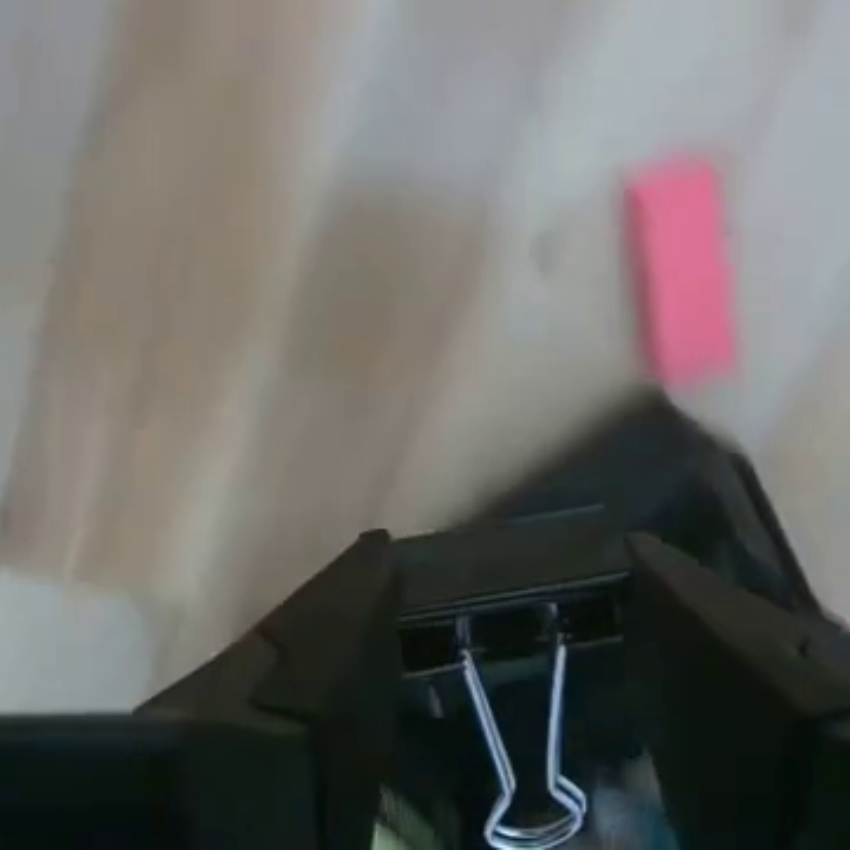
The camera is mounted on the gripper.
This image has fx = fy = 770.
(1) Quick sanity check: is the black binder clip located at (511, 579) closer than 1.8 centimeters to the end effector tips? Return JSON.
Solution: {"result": true}
